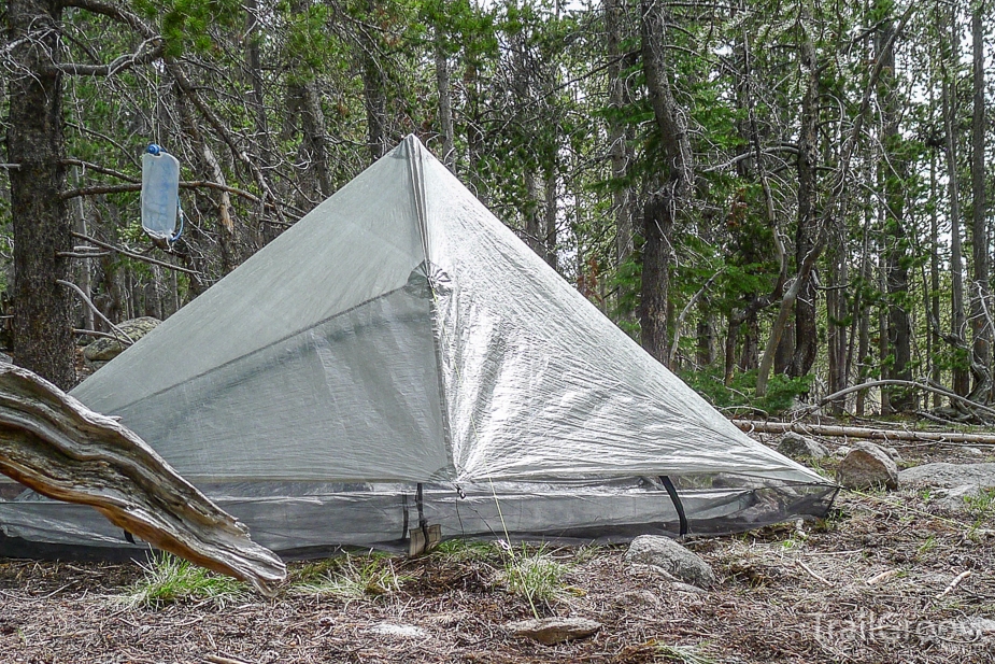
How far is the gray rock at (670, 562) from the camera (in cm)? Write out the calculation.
Edges: (629, 545), (714, 576)
Actual size ≈ 33.9 cm
Size in pixels = sqrt((714 - 629)^2 + (576 - 545)^2) = 90 px
Focal length ≈ 870 px
Distance = focal length * actual size / size in pixels = 870 * 33.9 / 90 = 327.7 cm
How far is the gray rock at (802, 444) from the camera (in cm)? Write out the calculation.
Edges: (781, 439), (828, 456)
Actual size ≈ 33.3 cm
Size in pixels = sqrt((828 - 781)^2 + (456 - 439)^2) = 50 px
Distance = focal length * actual size / size in pixels = 870 * 33.3 / 50 = 579.4 cm
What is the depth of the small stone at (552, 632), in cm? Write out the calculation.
Edges: (504, 628), (600, 628)
Actual size ≈ 28.8 cm
Size in pixels = 600 - 504 = 96 px
Distance = focal length * actual size / size in pixels = 870 * 28.8 / 96 = 261.0 cm
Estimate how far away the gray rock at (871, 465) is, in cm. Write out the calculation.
Edges: (837, 470), (898, 470)
Actual size ≈ 33.3 cm
Size in pixels = 898 - 837 = 61 px
Distance = focal length * actual size / size in pixels = 870 * 33.3 / 61 = 474.9 cm
